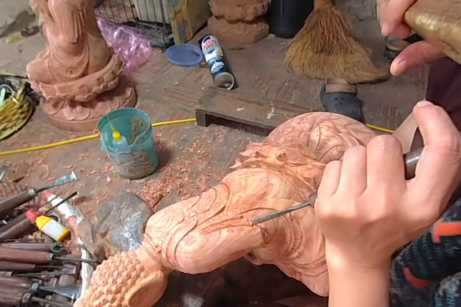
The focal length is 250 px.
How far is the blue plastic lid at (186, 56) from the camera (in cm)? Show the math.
Opposite edges: (166, 57), (201, 53)
Physical size ≈ 13.0 cm
Apparent size = √((201 - 166)² + (57 - 53)²) = 35 px
Depth = focal length · physical size / apparent size = 250 · 13.0 / 35 = 92.9 cm
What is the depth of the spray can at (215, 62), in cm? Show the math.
Opposite edges: (204, 36), (228, 90)
Physical size ≈ 20.0 cm
Apparent size = √((228 - 204)² + (90 - 36)²) = 59 px
Depth = focal length · physical size / apparent size = 250 · 20.0 / 59 = 84.7 cm
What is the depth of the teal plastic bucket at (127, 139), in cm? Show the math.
Opposite edges: (121, 108), (136, 179)
Physical size ≈ 16.9 cm
Apparent size = √((136 - 121)² + (179 - 108)²) = 73 px
Depth = focal length · physical size / apparent size = 250 · 16.9 / 73 = 57.9 cm
